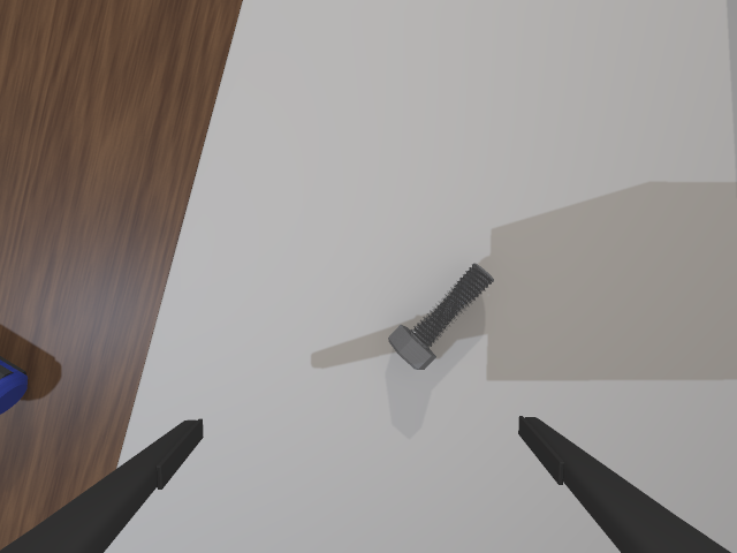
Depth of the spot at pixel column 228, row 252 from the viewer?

around 0.168 metres

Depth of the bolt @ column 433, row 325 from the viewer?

around 0.160 metres

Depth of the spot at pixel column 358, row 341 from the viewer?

around 0.174 metres

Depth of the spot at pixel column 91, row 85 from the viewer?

around 0.160 metres

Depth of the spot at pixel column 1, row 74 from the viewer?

around 0.159 metres

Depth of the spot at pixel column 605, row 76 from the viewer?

around 0.162 metres

